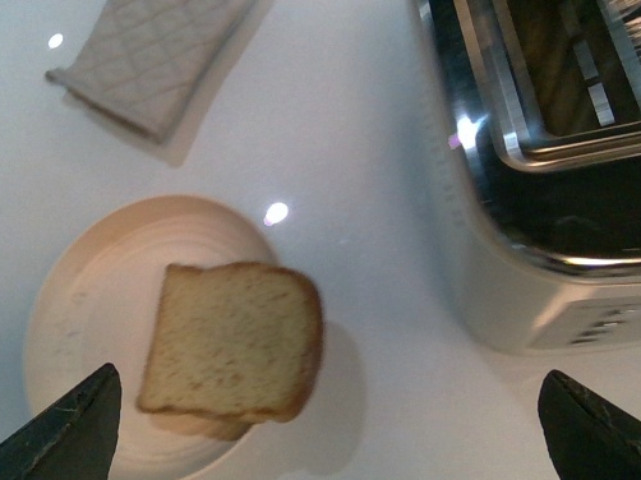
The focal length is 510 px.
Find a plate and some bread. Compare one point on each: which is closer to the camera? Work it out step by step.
Plate: pixel (92, 319), depth ~ 42.4 cm
Bread: pixel (234, 355), depth ~ 34.1 cm
Comparison: 34.1 < 42.4
Closer to the camera: bread
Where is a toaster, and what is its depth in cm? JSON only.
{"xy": [558, 170], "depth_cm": 18.3}
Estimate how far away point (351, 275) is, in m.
0.394
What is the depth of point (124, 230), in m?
0.436
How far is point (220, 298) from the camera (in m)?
0.364
